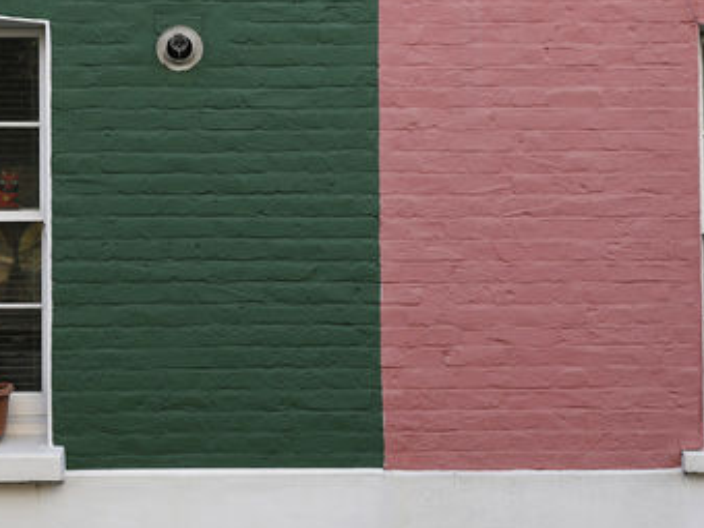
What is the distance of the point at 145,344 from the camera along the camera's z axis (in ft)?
22.3

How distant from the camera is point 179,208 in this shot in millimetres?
6753

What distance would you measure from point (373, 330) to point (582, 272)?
98 cm

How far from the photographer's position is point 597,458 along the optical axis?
6890 millimetres

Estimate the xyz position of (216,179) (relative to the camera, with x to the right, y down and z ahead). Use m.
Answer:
(-0.61, -0.38, 6.75)

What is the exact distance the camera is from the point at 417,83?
6.77 metres

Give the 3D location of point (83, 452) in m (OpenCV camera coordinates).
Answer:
(-1.20, 0.84, 6.80)

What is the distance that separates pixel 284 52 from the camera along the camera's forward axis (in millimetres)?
6734

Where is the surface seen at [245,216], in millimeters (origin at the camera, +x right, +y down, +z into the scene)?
(-479, -215, 6768)

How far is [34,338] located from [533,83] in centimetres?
258

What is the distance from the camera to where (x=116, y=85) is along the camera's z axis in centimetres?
671

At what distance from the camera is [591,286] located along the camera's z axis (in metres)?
6.83

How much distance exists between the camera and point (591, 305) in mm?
6835

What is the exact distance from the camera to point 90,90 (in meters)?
6.70

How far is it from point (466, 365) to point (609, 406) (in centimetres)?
68

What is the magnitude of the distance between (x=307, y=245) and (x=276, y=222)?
173 mm

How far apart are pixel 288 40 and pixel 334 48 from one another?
0.21 meters

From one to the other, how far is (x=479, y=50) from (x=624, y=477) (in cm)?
203
